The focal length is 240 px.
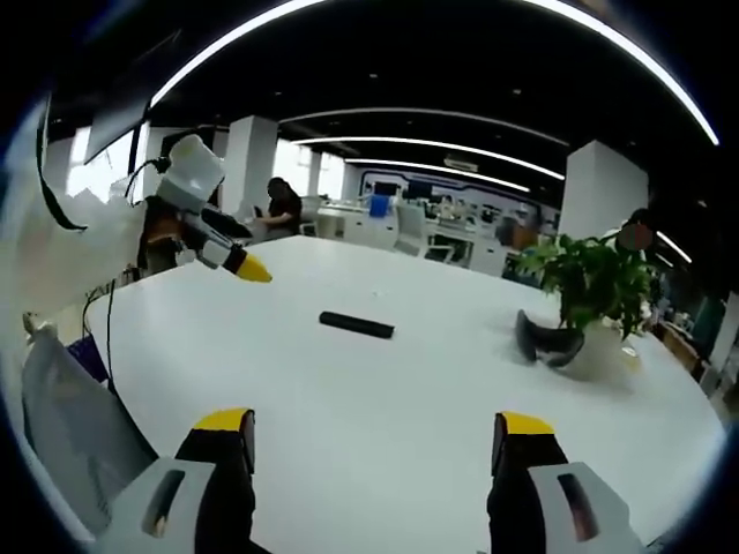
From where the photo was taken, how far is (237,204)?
10.464 ft

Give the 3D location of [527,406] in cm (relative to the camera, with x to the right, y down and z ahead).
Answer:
(24.7, 17.4, 30.1)

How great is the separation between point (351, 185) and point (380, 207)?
2282 mm

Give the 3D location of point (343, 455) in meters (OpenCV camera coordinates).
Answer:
(-0.030, 0.171, 0.222)

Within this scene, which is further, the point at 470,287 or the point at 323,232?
the point at 323,232

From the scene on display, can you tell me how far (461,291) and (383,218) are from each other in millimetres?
2464

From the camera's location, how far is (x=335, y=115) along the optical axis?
10.726 feet

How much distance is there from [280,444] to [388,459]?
4.73 inches

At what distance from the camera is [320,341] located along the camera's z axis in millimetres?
420

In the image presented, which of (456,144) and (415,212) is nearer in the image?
(415,212)

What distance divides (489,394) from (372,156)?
5.528 metres

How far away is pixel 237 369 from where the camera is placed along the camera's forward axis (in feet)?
1.029

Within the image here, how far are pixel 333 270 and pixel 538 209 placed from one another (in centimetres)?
492.5

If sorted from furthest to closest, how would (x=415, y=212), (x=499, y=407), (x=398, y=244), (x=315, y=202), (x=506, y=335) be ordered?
1. (x=315, y=202)
2. (x=398, y=244)
3. (x=415, y=212)
4. (x=506, y=335)
5. (x=499, y=407)

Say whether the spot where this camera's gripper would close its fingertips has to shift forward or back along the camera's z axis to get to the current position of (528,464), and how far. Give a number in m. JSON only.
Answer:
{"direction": "back", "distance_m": 0.070}

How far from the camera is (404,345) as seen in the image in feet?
1.448

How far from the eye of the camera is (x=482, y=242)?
7.945 feet

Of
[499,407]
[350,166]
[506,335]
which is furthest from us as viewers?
[350,166]

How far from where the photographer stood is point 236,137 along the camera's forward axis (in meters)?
2.855

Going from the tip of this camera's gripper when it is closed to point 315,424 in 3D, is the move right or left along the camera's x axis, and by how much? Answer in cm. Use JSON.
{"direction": "left", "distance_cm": 7.8}

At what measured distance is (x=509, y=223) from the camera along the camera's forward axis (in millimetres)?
2716

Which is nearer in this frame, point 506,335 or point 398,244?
point 506,335

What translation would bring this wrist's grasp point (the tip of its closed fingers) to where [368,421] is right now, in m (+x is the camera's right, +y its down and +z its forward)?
(-0.015, 0.098, 0.144)

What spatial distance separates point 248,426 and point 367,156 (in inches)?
224.02

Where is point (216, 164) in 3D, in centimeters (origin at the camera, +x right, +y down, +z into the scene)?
(-16.8, -14.4, 19.5)

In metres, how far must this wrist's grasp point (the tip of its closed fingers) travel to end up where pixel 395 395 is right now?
0.211

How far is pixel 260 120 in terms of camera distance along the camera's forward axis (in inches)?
111.82
